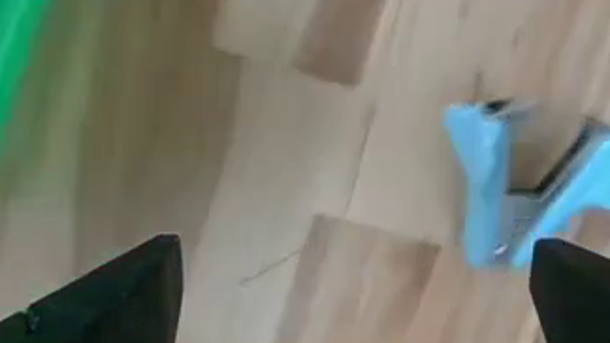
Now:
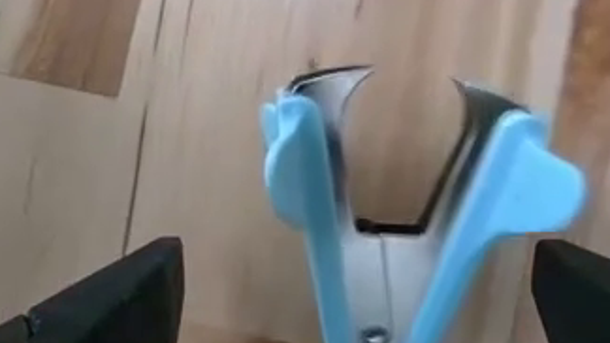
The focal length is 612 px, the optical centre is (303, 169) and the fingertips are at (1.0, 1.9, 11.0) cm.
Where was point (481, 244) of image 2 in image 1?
[574, 209]
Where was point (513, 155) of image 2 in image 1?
[608, 165]
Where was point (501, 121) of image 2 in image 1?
[603, 143]
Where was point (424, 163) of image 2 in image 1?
[538, 144]
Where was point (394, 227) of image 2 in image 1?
[521, 189]
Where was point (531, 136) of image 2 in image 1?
out of view
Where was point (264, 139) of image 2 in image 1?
[448, 125]
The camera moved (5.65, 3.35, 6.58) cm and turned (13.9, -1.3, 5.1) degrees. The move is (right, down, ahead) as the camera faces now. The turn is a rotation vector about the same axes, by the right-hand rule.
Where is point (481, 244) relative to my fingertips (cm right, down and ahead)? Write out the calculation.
Match in image 1: (574, 209)
Lens distortion: small
With the camera's turn undone = (574, 209) rotated by (-13.9, 1.3, -5.1) degrees = (612, 338)
Disparity in x = 612 − 481 = 131 px
Pixels from centre = 612 − 303 = 309 px
Depth = (focal length × move right − pixels from centre × move ahead) / disparity = (612 × 5.65 − 309 × 6.58) / 131 = (3457.8 − 2033.22) / 131 = 1424.58 / 131 = 10.9 cm
Right of the camera = (x − centre x) × depth / focal length = (481 − 303) × 10.9 / 612 = 3.2 cm
Down from the camera = (y − centre y) × depth / focal length = (244 − 169) × 10.9 / 612 = 1.3 cm
Offset = (right, down, depth) − fingertips = (3.2, 1.3, 10.9) − (1.0, 1.9, 11.0) = (2.2, -0.6, -0.1) cm
If I closed now, would that point be between the fingertips? maybe
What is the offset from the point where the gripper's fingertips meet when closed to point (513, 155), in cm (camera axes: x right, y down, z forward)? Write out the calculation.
Match in image 1: (608, 165)
Lens distortion: small
With the camera's turn undone = (608, 165) rotated by (-13.9, 1.3, -5.1) degrees = (638, 288)
Disparity in y = 288 − 155 = 133 px
Pixels from centre = 288 − 169 = 119 px
Depth = (focal length × move down − pixels from centre × move ahead) / disparity = (612 × 3.35 − 119 × 6.58) / 133 = (2050.2 − 783.02) / 133 = 1267.18 / 133 = 9.5 cm
Right of the camera = (x − centre x) × depth / focal length = (513 − 303) × 9.5 / 612 = 3.3 cm
Down from the camera = (y − centre y) × depth / focal length = (155 − 169) × 9.5 / 612 = -0.2 cm
Offset = (right, down, depth) − fingertips = (3.3, -0.2, 9.5) − (1.0, 1.9, 11.0) = (2.3, -2.1, -1.5) cm
If I closed now, would that point be between the fingertips? no
